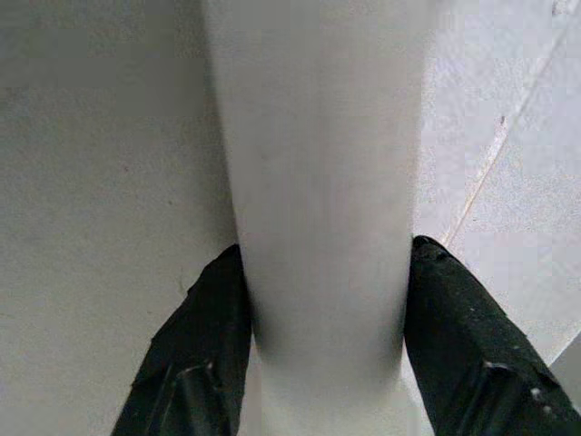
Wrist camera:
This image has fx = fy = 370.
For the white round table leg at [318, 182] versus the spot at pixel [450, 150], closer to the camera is the white round table leg at [318, 182].
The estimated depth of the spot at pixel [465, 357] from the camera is sixty-three millimetres.
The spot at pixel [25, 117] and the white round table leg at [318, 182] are sixty-six millimetres apart.
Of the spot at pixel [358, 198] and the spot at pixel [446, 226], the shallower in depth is the spot at pixel [358, 198].
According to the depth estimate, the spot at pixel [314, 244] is sixty-six millimetres from the camera.
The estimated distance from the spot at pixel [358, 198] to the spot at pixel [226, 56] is thirty-two millimetres.
